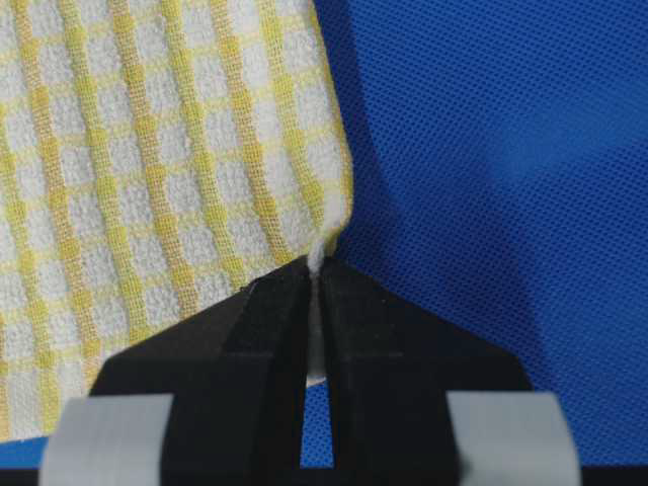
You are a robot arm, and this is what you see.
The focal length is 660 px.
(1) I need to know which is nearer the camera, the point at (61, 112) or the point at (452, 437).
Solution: point at (452, 437)
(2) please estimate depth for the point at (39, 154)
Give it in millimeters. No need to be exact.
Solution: 175
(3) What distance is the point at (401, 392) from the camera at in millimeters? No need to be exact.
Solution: 81
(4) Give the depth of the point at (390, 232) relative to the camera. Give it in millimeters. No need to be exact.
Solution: 160
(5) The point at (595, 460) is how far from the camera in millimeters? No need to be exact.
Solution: 157
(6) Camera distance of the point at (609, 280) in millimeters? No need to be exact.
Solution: 154
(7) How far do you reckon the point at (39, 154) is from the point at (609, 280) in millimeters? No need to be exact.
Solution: 148
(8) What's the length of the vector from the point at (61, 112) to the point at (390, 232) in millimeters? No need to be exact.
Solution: 93
